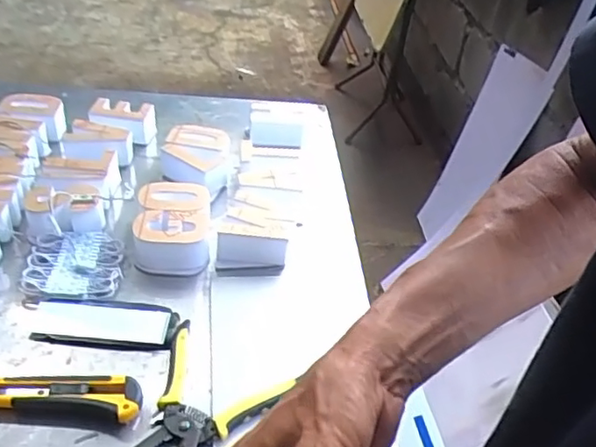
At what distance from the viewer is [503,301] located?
37.4cm

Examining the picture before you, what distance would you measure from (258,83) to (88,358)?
223.9cm

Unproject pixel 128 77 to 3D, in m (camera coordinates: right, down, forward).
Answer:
(-0.728, -0.626, 2.585)

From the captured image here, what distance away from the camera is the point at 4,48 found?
2553mm

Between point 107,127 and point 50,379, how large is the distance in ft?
1.285

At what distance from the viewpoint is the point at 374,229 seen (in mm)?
2059

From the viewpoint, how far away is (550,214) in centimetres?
38.7

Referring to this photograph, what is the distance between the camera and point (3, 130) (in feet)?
2.584

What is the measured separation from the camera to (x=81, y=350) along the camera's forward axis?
59.6cm

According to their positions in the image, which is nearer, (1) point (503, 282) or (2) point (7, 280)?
(1) point (503, 282)

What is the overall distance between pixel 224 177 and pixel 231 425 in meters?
0.374

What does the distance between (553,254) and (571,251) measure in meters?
0.012

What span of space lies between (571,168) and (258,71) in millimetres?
2476

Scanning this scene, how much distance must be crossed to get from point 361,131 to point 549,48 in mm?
974

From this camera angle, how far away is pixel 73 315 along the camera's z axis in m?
0.622

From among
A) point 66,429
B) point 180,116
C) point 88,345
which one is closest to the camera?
point 66,429

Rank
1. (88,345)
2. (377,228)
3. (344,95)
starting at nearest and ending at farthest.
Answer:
(88,345) < (377,228) < (344,95)

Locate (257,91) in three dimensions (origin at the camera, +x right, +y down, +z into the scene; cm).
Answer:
(-18.6, -60.3, 275.5)

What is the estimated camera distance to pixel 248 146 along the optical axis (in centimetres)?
83.4

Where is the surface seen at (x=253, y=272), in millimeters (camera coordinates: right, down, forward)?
(-52, 57, 708)

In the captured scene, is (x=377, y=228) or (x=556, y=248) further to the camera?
(x=377, y=228)

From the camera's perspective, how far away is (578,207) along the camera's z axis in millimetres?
394

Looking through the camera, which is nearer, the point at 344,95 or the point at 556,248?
the point at 556,248
